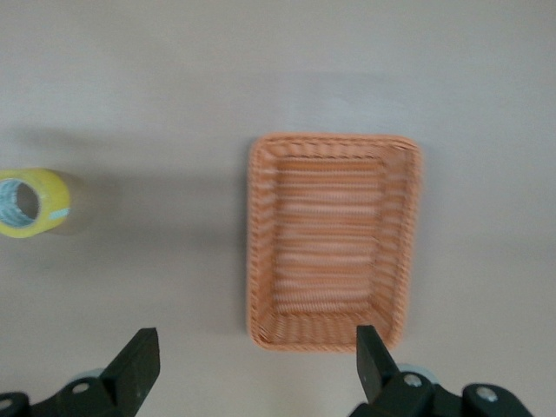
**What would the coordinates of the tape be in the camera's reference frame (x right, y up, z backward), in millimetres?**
(-425, -20, -544)

